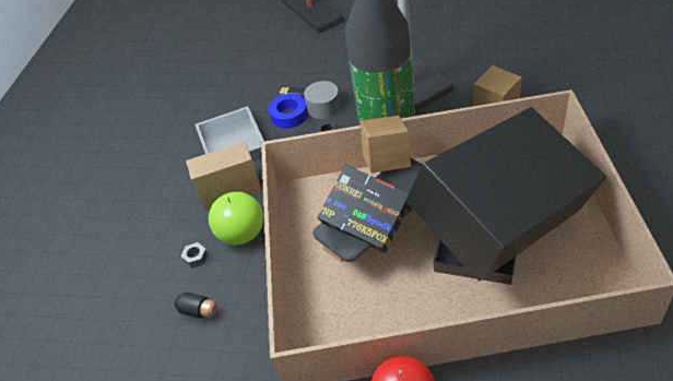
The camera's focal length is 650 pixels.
For the log: distance between the box at <365, 207> and the tray at <232, 132>? In cm, please. Number only. 31.1
Of the cylinder at <322, 99> and the box at <365, 207>, which one is farther from the camera? cylinder
Distance from camera: which is greater, the tray at <232, 132> or the spot at pixel <607, 257>? tray at <232, 132>
What distance separates the spot at pixel <429, 91> from the camera? In cm, please. Number only. 94.1
